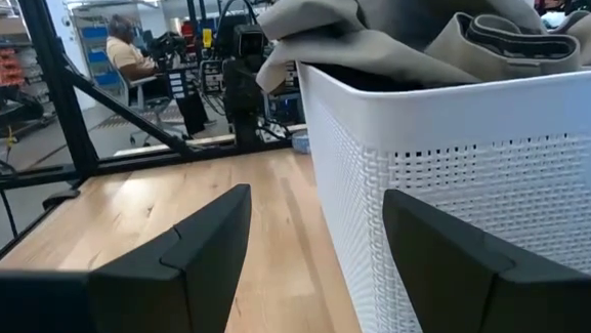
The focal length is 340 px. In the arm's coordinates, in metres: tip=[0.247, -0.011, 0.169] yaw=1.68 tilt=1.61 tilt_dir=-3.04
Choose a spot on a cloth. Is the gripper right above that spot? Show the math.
Cloth: pixel (429, 27)
Going straight down, the gripper lands: below the picture
Gap right in the picture ≈ 0.123 m
Gap up in the picture ≈ 0.215 m
Picture right, in the arm's axes = (cos(yaw), sin(yaw)) = (cos(1.68), sin(1.68)) = (-0.109, 0.994)
Picture up, in the arm's axes = (-sin(yaw), cos(yaw)) = (-0.994, -0.109)
Move = gap right × picture right + gap up × picture up = 0.123 × (-0.109, 0.994) + 0.215 × (-0.994, -0.109) = (-0.227, 0.099) m
New position = tip + move = (0.247, -0.011) + (-0.227, 0.099) = (0.020, 0.088) m
Distance to move = √((-0.227)² + 0.099²) = 0.248 m
Lined up (within 0.02 m)? 0.248 ≥ 0.02, so no
